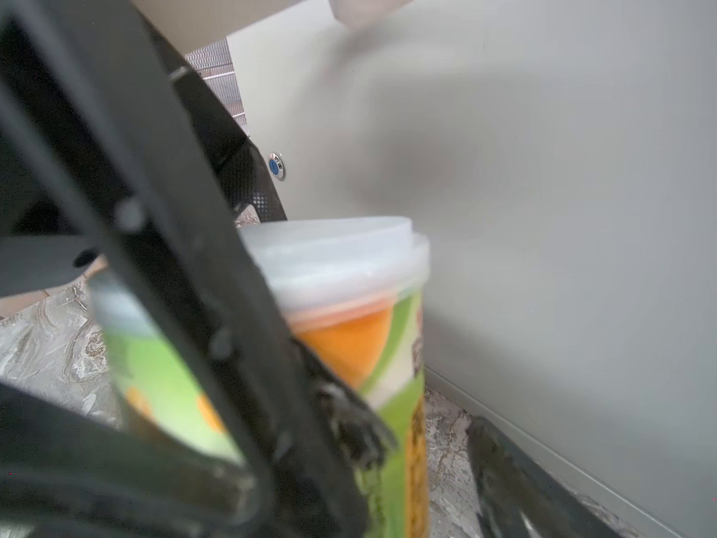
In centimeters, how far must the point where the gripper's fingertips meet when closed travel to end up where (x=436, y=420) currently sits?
21.8

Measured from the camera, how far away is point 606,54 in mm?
128

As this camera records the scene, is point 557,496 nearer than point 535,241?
Yes

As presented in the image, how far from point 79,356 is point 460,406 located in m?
0.453

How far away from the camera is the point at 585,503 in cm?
23.8

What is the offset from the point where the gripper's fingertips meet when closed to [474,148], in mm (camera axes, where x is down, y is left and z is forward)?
(-112, -77, 81)

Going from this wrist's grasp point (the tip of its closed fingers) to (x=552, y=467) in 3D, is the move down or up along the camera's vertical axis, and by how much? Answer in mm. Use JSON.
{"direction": "down", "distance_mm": 90}

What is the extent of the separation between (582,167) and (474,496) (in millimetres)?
219

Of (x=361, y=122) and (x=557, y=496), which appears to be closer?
(x=557, y=496)

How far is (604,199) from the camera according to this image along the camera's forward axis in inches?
5.94

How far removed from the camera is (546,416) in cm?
23.2

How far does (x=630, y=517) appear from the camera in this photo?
0.225 meters

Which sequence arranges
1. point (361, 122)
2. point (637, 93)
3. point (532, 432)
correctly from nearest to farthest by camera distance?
point (637, 93), point (361, 122), point (532, 432)

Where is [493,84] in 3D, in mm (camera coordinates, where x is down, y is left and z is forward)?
(-84, -64, 155)

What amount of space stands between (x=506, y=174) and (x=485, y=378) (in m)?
0.154

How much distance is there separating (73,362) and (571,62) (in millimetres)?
526

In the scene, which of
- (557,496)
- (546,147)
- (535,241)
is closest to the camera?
(557,496)

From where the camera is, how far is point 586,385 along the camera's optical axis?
0.658 feet

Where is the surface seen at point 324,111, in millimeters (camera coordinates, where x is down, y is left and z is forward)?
(-115, 28, 231)

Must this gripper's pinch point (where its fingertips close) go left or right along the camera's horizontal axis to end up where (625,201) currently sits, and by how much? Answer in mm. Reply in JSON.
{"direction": "right", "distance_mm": 128}

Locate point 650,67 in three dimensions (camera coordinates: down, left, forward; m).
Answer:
(-0.068, -0.104, 0.124)

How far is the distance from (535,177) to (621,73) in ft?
0.149

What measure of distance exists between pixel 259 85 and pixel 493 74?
8.08 inches

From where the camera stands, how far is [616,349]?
18.0 centimetres

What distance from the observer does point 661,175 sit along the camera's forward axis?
136mm

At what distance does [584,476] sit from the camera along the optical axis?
235mm
